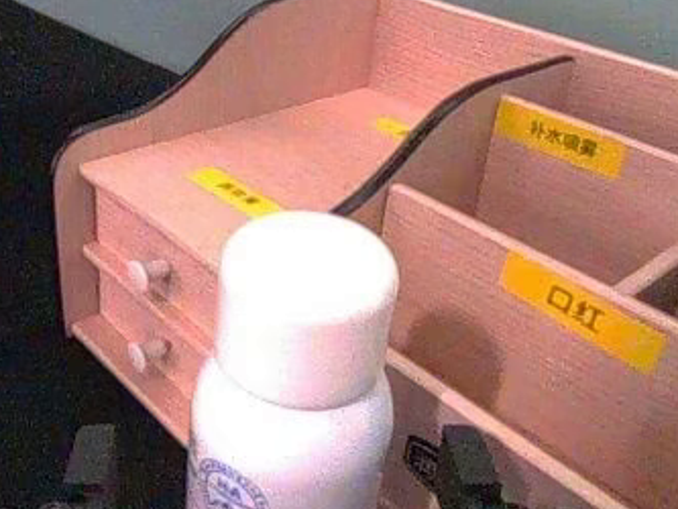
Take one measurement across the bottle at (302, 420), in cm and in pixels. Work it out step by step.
Real span ≈ 4.2 cm
Edge pixels: (190, 415), (391, 424)
Span in the image = √((391 - 190)² + (424 - 415)²) = 201 px
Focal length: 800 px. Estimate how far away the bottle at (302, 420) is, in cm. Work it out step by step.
Depth = focal length · real span / span in the image = 800 · 4.2 / 201 = 16.7 cm
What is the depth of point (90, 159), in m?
0.327
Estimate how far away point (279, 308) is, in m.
0.145
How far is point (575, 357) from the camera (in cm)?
23.6
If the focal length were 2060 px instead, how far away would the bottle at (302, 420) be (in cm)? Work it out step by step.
Depth = focal length · real span / span in the image = 2060 · 4.2 / 201 = 43.0 cm
